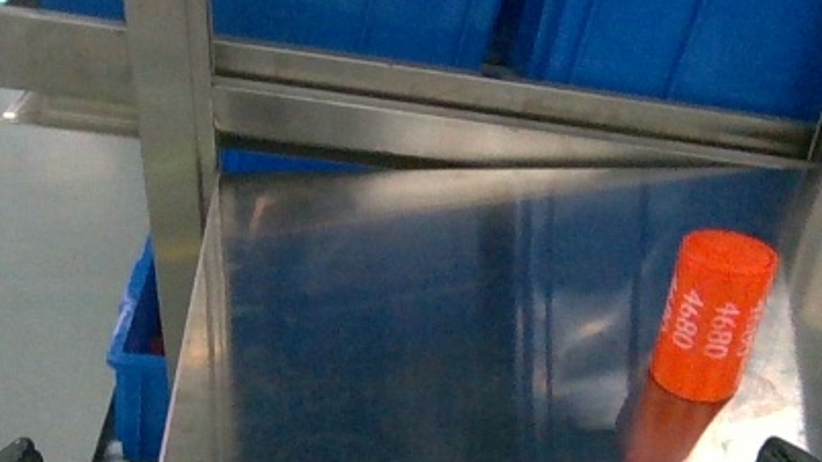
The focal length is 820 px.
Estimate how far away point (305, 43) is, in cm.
81.7
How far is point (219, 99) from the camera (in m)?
0.71
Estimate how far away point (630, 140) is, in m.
0.75
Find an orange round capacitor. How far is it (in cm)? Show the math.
Position in the image: (724, 274)
Edge pixels: (688, 397), (735, 234)
Apparent size = sqrt((735 - 688)**2 + (397 - 234)**2) = 170 px
Actual size ~ 9.1 cm
Distance = focal length * actual size / apparent size = 820 * 9.1 / 170 = 43.9 cm
